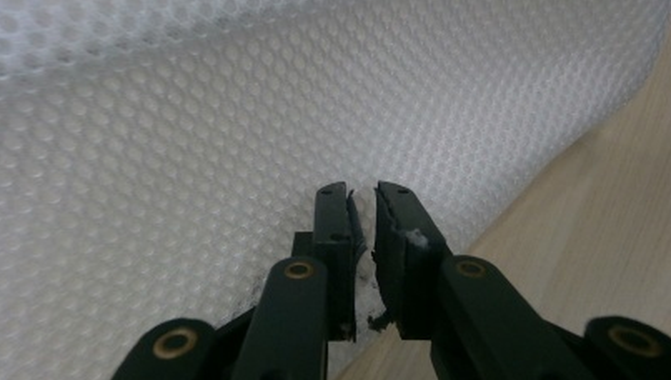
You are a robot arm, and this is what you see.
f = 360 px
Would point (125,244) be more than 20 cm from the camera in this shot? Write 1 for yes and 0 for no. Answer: 0
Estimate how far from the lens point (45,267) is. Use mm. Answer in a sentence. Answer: Seen from the camera, point (45,267) lies at a depth of 93 mm.
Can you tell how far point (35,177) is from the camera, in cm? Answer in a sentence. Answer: Point (35,177) is at a depth of 9 cm.
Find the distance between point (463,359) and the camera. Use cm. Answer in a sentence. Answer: The range from the camera to point (463,359) is 7 cm.
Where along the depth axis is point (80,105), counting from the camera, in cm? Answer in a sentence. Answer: The camera is separated from point (80,105) by 9 cm.
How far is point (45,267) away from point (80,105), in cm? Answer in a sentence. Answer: Taking depth into account, point (45,267) and point (80,105) are 4 cm apart.
